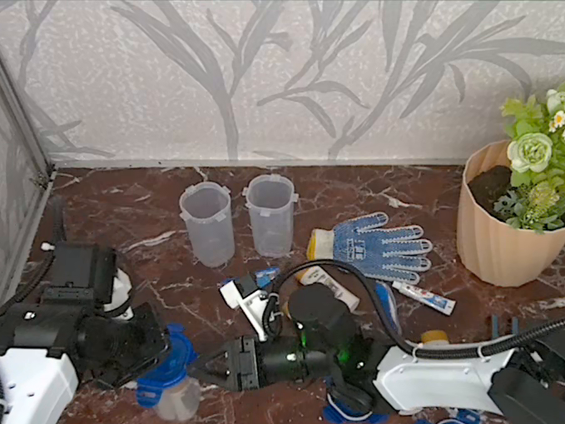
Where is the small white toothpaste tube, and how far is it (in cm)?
(447, 306), 101.7 cm
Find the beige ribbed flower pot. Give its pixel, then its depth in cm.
(501, 252), 95.2 cm
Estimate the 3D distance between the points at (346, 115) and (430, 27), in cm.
23.3
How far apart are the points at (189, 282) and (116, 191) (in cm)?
27.3
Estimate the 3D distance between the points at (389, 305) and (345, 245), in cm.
14.6
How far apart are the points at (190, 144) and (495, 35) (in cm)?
61.7
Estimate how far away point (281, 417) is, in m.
0.91
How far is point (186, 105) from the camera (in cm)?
116.3
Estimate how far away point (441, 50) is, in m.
1.08
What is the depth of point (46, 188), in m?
1.24
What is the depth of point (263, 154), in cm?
125.6
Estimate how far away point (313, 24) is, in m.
1.04
